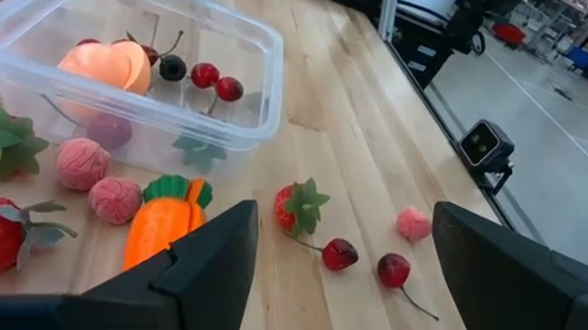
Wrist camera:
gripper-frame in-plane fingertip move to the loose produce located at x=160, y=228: 8.6 cm to the left, 4.7 cm down
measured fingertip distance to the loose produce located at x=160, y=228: 12.0 cm
